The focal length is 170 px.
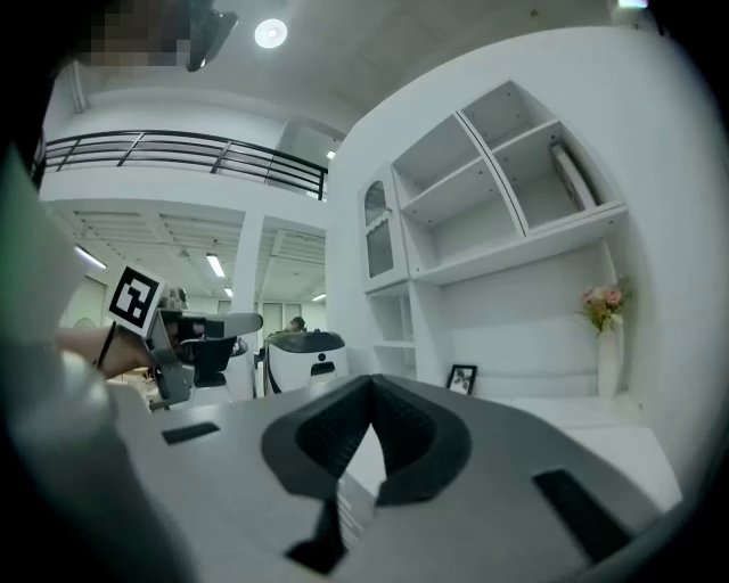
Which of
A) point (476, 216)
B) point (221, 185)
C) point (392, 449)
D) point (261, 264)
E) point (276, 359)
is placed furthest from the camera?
point (261, 264)

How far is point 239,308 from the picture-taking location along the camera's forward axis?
4.640 feet

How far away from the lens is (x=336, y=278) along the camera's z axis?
5.812ft

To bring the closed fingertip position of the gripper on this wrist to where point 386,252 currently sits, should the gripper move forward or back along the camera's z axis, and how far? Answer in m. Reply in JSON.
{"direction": "forward", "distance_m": 0.671}

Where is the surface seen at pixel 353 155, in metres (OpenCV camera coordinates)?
(-0.189, -1.607, 1.748)

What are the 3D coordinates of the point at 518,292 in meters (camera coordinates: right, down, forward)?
(0.567, 0.009, 0.533)

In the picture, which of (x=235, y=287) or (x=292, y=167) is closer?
(x=235, y=287)

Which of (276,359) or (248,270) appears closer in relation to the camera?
(276,359)

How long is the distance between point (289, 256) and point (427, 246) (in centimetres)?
293.6

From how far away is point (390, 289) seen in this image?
0.767 meters

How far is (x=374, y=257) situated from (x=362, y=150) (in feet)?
5.030

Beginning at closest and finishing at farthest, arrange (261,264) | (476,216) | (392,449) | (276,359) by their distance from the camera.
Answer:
(392,449), (476,216), (276,359), (261,264)

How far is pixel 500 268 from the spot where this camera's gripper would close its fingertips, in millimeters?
697

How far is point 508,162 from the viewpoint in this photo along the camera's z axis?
0.411 meters

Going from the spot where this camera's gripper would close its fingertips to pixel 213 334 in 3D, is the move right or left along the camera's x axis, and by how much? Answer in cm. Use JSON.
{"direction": "left", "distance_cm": 17.1}

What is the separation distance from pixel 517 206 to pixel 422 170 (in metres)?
0.647

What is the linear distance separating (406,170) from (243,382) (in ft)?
4.938

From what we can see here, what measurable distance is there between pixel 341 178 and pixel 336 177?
198mm

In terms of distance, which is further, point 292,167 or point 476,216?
point 292,167

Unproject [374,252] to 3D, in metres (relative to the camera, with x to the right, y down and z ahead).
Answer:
(0.024, -0.188, 0.850)

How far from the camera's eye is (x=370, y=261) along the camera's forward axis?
0.868m

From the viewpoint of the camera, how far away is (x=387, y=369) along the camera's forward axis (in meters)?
0.833

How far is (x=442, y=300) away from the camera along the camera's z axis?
2.532 ft

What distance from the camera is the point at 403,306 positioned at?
3.205 ft

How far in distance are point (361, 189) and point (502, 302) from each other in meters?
0.969

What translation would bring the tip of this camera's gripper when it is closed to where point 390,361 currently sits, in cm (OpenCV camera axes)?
(11.4, 32.1, 74.5)

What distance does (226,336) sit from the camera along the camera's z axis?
16.3cm
